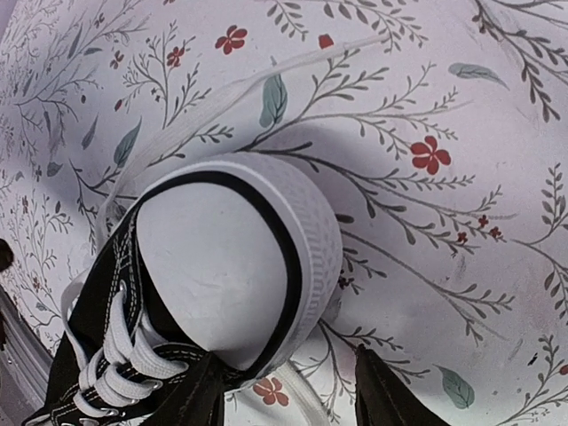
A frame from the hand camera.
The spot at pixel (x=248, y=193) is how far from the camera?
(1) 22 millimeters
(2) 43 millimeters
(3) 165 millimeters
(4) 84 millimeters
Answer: (4) 84 millimeters
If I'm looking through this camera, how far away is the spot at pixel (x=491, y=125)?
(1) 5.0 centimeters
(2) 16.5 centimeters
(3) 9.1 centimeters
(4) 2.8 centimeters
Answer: (3) 9.1 centimeters
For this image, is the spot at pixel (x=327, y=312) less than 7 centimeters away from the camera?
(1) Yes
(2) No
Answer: (2) No
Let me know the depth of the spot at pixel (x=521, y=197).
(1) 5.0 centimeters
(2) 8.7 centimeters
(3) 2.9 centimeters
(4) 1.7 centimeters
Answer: (2) 8.7 centimeters
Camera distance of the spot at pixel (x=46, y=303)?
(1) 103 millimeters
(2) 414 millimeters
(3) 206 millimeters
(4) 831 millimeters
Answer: (3) 206 millimeters
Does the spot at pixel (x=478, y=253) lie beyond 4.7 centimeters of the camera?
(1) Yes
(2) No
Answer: (1) Yes
